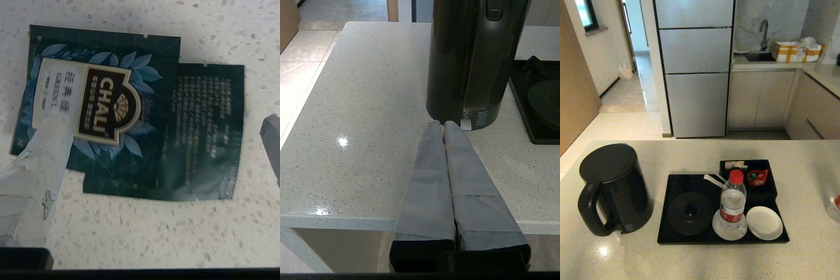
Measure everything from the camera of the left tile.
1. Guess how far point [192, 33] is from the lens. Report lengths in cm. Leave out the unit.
12.7
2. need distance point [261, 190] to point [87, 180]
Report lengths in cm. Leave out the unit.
9.4
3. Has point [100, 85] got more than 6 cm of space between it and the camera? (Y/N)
Y
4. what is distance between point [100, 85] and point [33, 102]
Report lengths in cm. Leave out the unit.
4.0
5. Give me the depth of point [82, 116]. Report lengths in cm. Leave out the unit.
12.6
